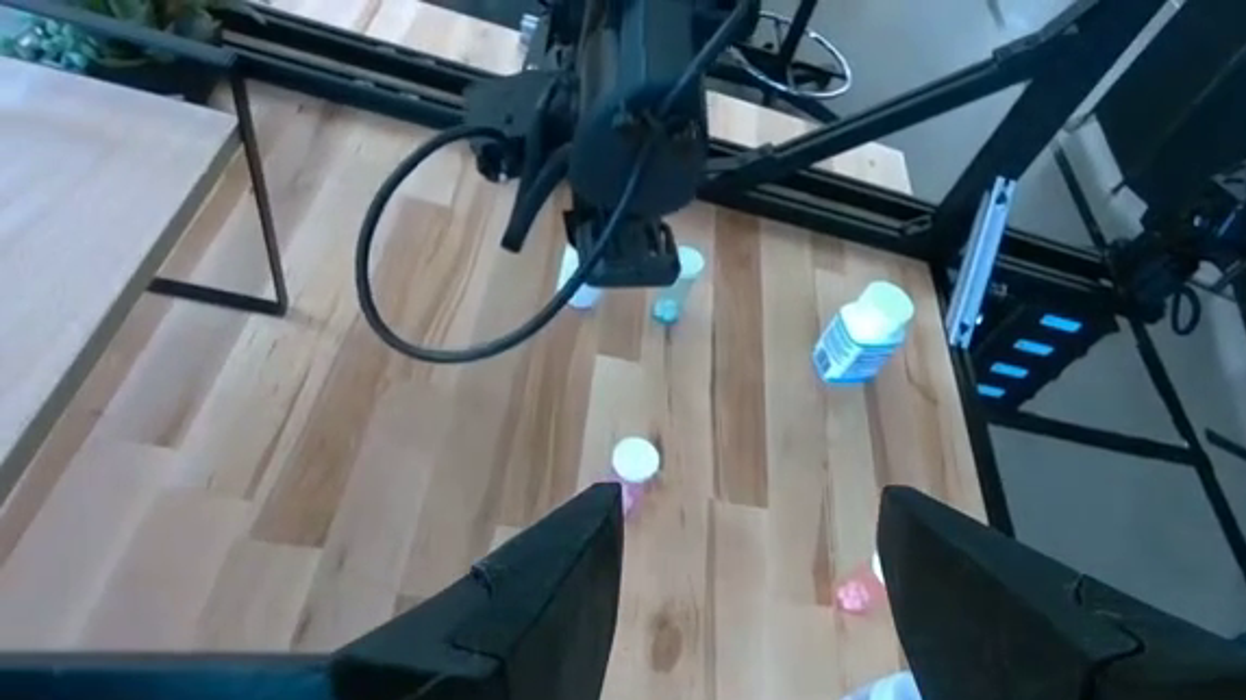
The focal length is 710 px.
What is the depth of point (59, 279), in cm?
26.7
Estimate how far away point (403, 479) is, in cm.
41.9
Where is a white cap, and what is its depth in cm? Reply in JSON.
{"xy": [636, 453], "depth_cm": 40.6}
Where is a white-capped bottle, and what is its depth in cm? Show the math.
Pixel: (866, 329)
Opposite edges: (826, 379), (902, 289)
Size in the image = sqrt((902 - 826)^2 + (379 - 289)^2) = 118 px
Real size ≈ 9.0 cm
Distance from the camera = focal length * real size / size in the image = 710 * 9.0 / 118 = 54.2 cm
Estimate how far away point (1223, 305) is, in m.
2.487
